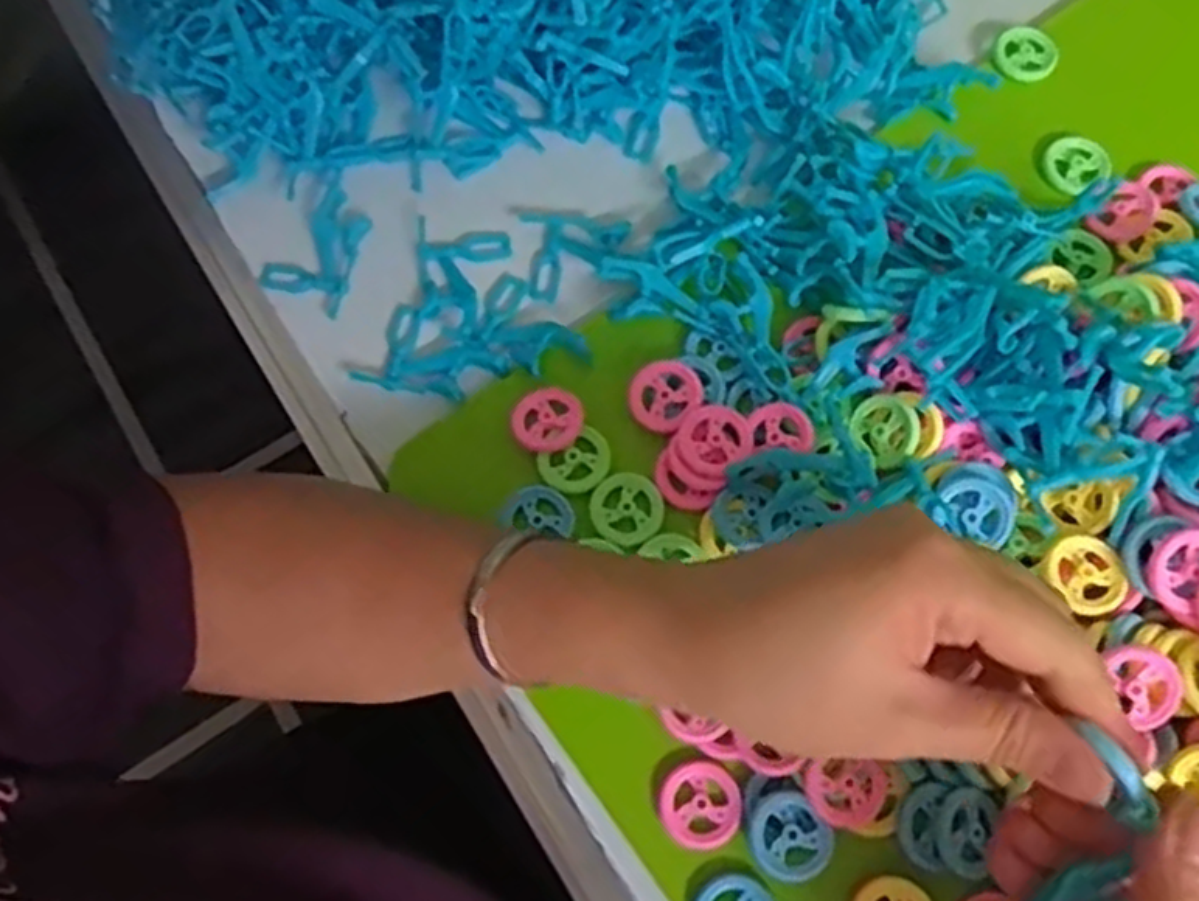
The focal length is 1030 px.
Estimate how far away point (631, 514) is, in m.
0.420
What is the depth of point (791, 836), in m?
0.359
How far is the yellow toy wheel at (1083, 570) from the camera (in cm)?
38.4
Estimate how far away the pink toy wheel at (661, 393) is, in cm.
43.4
